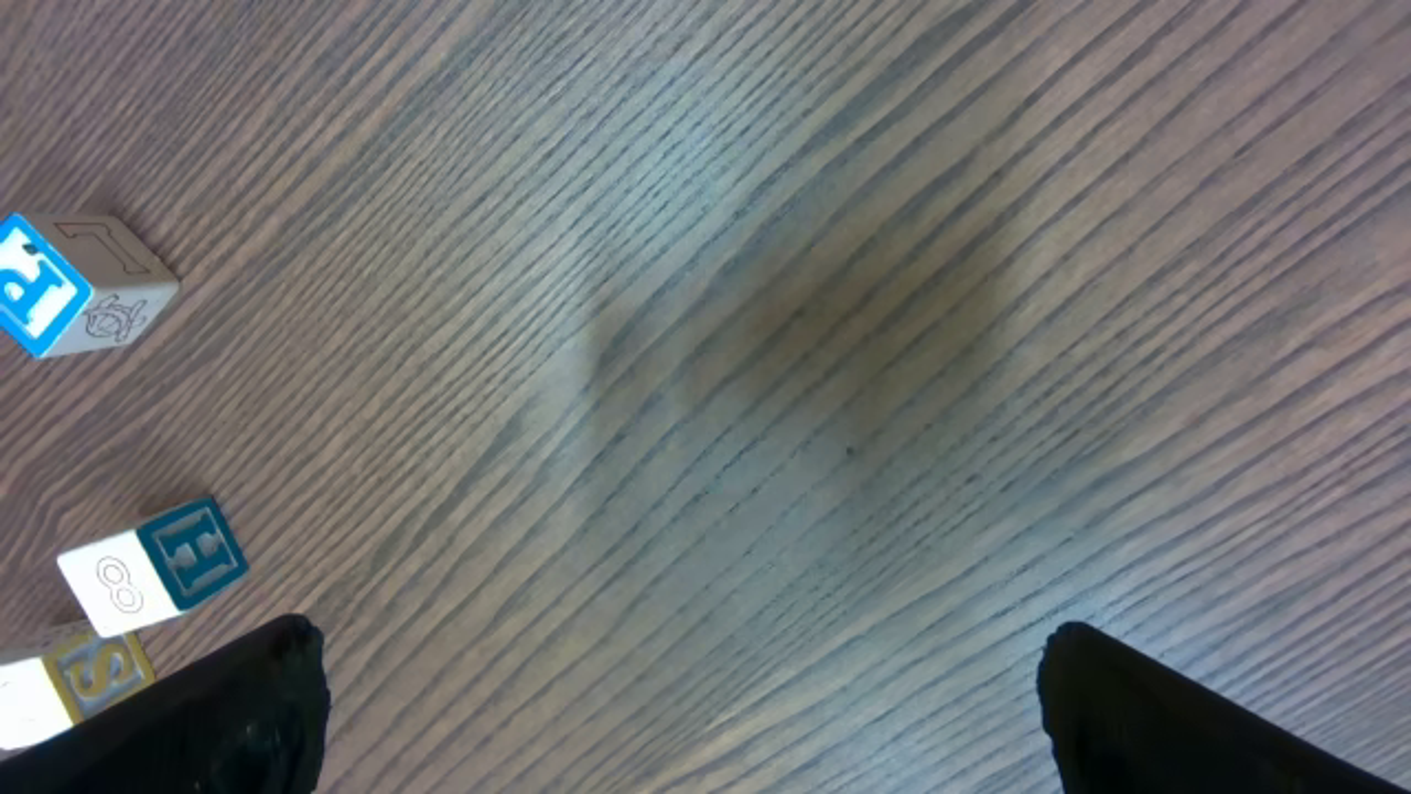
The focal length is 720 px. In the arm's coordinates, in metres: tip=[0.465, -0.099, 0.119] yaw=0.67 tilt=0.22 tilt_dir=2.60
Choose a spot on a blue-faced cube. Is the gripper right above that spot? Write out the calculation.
Blue-faced cube: pixel (84, 283)
Where the gripper would land: (734, 419)
Gap right in the picture ~ -0.186 m
Gap up in the picture ~ 0.041 m
Picture right, in the arm's axes = (cos(yaw), sin(yaw)) = (cos(0.67), sin(0.67)) = (0.784, 0.621)
Picture up, in the arm's axes = (-sin(yaw), cos(yaw)) = (-0.621, 0.784)
Move = gap right * picture right + gap up * picture up = -0.186 * (0.784, 0.621) + 0.041 * (-0.621, 0.784) = (-0.171, -0.083) m
Target = tip + move = (0.465, -0.099) + (-0.171, -0.083) = (0.294, -0.182) m
Distance to move = sqrt((-0.171)**2 + (-0.083)**2) = 0.190 m
Lined up (within 0.02 m)? 0.190 >= 0.02, so no
